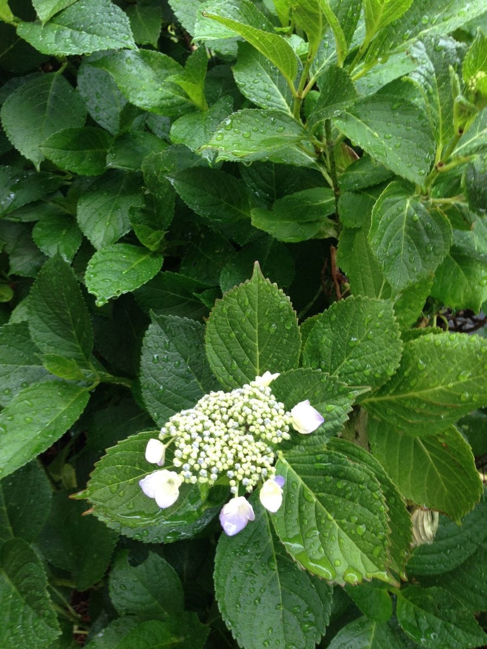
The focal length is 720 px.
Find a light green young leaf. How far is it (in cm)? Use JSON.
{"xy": [333, 516], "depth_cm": 54.6}
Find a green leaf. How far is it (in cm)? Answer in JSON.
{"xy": [136, 504], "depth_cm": 55.8}
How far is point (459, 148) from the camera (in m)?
0.643
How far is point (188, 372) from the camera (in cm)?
65.9
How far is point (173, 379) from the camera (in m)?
0.652
